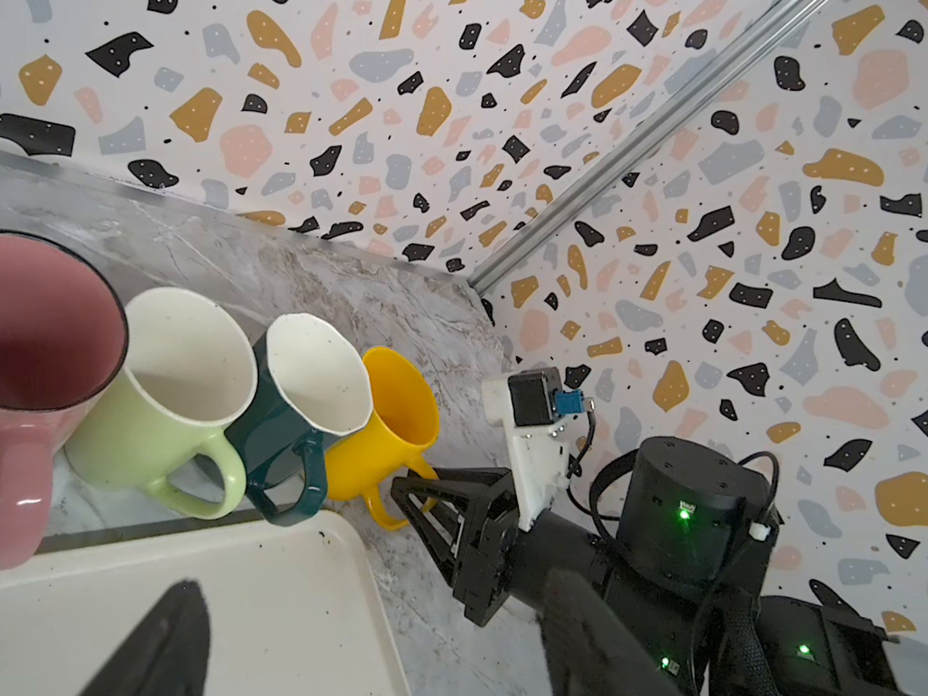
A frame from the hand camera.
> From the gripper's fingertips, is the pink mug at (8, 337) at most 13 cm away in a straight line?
no
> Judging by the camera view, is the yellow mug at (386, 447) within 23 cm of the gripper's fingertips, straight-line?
no
